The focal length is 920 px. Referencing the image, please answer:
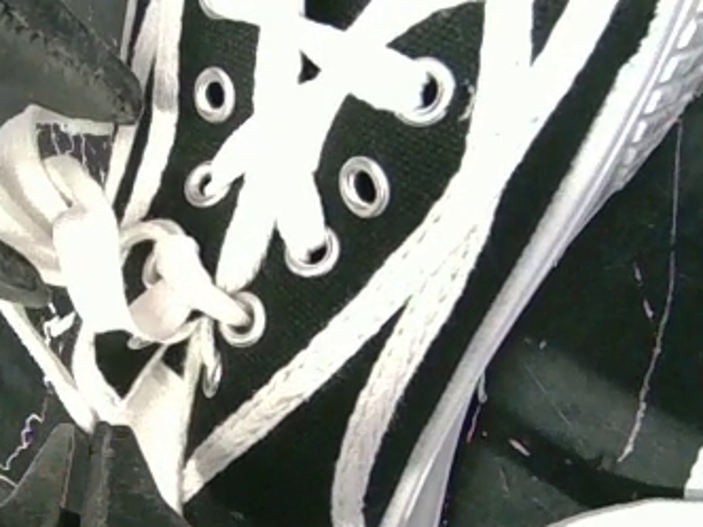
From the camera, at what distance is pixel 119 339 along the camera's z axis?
0.15m

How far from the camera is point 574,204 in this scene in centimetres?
13.7

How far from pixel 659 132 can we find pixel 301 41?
0.177ft

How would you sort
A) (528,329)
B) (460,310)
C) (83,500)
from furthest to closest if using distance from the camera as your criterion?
(528,329)
(460,310)
(83,500)

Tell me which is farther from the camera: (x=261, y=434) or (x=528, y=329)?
(x=528, y=329)

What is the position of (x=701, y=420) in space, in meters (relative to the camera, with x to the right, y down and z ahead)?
(0.058, 0.028, 0.173)

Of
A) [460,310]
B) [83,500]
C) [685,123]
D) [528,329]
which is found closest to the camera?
[83,500]

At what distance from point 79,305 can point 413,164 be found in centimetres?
5.2

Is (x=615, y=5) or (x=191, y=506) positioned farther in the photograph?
(x=191, y=506)

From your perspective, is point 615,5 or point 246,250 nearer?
point 615,5

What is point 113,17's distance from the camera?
0.702 ft

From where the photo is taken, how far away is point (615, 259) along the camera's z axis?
0.17 m

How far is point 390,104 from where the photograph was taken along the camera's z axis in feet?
0.42

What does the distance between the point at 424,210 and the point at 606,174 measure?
27 millimetres

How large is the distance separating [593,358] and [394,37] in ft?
0.26

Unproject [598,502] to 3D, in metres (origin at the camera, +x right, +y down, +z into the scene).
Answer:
(0.046, 0.046, 0.188)

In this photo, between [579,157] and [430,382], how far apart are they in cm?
3.7

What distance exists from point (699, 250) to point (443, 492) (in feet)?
0.22

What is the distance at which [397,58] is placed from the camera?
0.12m

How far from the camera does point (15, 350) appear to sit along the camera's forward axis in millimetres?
275

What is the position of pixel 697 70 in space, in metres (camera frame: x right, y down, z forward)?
(0.046, -0.026, 0.144)

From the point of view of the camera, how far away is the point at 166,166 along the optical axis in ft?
0.50

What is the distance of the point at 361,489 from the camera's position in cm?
14.5
